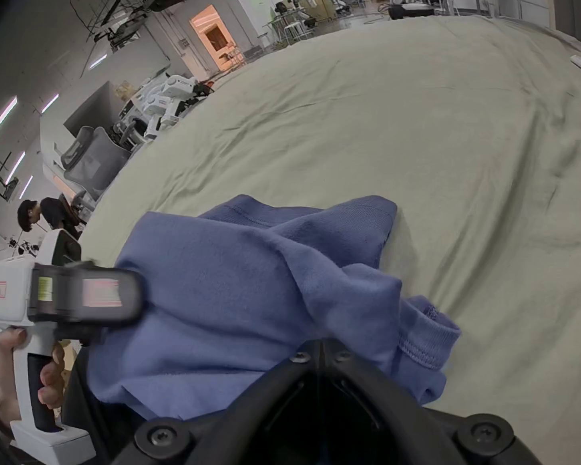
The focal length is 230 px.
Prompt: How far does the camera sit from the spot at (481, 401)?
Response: 5.6 centimeters.

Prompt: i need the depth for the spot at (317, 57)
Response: 44.1 centimeters.

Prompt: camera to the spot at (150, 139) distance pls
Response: 95.2 centimeters.

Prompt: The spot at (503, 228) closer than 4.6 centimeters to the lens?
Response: No.

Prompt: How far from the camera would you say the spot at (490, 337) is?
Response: 6.9 centimeters.

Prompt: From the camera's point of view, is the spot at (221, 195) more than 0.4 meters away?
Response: No.

